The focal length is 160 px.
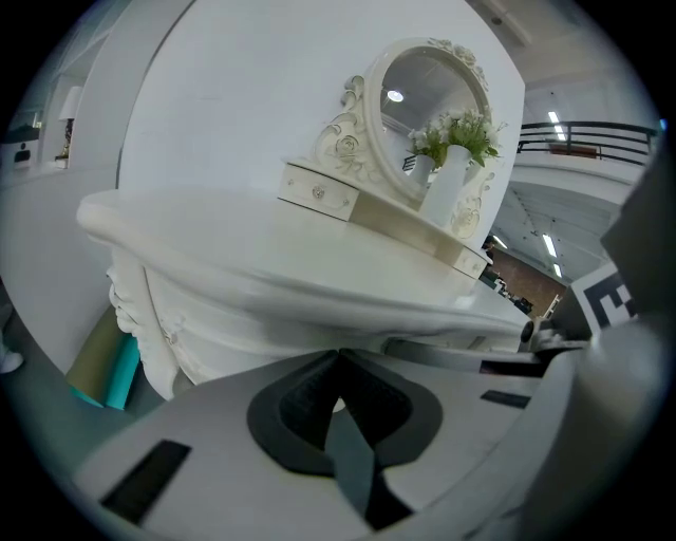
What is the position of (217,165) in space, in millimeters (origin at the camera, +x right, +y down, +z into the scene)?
(-343, -294, 352)

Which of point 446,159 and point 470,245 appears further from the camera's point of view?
point 470,245

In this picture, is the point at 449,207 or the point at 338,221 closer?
the point at 338,221

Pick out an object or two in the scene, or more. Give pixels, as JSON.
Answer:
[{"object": "oval mirror", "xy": [428, 100]}]

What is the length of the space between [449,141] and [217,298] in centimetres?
58.4

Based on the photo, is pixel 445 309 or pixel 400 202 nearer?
pixel 445 309

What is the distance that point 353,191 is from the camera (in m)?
0.33

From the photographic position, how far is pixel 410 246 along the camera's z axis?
0.45 m

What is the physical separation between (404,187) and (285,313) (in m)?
0.49

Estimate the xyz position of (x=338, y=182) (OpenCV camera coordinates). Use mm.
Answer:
(6, -176, 310)

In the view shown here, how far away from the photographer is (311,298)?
74 mm

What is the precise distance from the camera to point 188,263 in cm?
6.1

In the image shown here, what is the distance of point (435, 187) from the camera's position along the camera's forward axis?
1.212ft

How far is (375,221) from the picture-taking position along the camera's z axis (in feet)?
1.46

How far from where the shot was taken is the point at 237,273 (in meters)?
0.07

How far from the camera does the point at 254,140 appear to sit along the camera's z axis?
0.34 meters

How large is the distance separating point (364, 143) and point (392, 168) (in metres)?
0.10

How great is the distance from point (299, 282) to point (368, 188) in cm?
32.5
